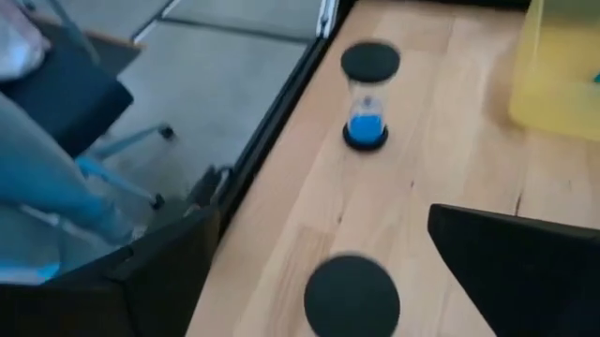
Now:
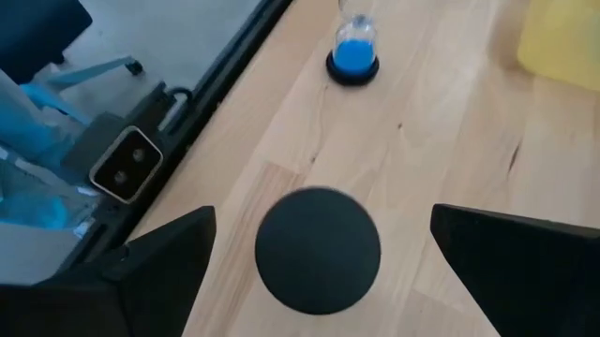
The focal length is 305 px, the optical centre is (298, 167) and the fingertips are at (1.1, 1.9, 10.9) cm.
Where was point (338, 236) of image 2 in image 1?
[365, 293]
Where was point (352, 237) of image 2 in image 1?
[376, 293]
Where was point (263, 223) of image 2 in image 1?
[307, 289]
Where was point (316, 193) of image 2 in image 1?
[345, 260]
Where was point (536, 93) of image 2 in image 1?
[531, 145]
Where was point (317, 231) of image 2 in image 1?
[348, 291]
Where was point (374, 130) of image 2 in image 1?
[390, 190]
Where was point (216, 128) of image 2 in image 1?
[254, 197]
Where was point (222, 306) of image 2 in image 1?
out of view
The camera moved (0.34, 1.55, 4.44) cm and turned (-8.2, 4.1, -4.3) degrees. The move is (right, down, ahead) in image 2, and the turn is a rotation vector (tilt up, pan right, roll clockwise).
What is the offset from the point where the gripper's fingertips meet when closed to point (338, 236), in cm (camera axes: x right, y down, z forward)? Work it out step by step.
Match in image 1: (365, 293)
Lens distortion: small, but the parallax is too slight for a reliable depth
Estimated depth ≈ 11.2 cm
Right of the camera = (x − centre x) × depth ÷ focal length = (338 − 298) × 11.2 ÷ 305 = 1.5 cm
Down from the camera = (y − centre y) × depth ÷ focal length = (236 − 167) × 11.2 ÷ 305 = 2.5 cm
Offset = (right, down, depth) − fingertips = (1.5, 2.5, 11.2) − (1.1, 1.9, 10.9) = (0.4, 0.6, 0.3) cm
Would closing now pinch that exact spot? yes
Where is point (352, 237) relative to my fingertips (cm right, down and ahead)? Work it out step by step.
Match in image 1: (376, 293)
Lens distortion: small
Without the rotation = (376, 293) rotated by (8.2, -4.1, 4.3) degrees = (343, 247)
Shift in y = 247 − 237 = 10 px
Pixels from centre = 247 − 167 = 80 px
Depth = (focal length × move down − pixels from centre × move ahead) ÷ shift = (305 × 1.55 − 80 × 4.44) ÷ 10 = (472.75 − 355.2) ÷ 10 = 117.55 ÷ 10 = 11.8 cm
Right of the camera = (x − centre x) × depth ÷ focal length = (352 − 298) × 11.8 ÷ 305 = 2.1 cm
Down from the camera = (y − centre y) × depth ÷ focal length = (237 − 167) × 11.8 ÷ 305 = 2.7 cm
Offset = (right, down, depth) − fingertips = (2.1, 2.7, 11.8) − (1.1, 1.9, 10.9) = (1.0, 0.8, 0.9) cm
Would closing now pinch that exact spot? maybe
